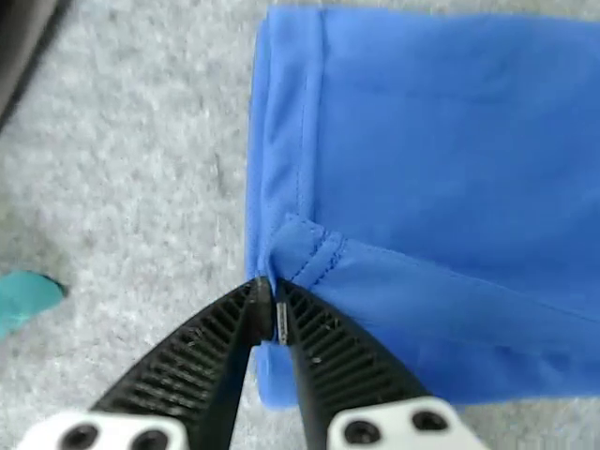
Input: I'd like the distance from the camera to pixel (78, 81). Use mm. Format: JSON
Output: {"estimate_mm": 164}
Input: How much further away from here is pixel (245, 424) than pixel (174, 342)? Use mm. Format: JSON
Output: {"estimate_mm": 94}
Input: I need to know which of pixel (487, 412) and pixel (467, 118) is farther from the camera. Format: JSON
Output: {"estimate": "pixel (487, 412)"}
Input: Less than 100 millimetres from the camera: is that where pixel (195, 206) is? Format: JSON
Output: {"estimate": false}
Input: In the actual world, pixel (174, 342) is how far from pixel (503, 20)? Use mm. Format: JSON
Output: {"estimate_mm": 145}
